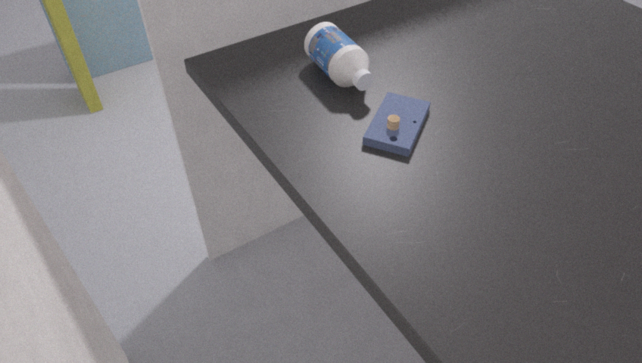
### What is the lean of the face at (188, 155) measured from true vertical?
~0°.

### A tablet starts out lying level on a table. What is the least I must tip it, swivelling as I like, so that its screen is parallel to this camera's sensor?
~44°.

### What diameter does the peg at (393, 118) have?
~17mm.

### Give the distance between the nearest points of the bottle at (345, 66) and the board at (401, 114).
~27mm.

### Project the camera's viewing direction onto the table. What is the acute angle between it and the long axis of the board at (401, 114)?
~23°.

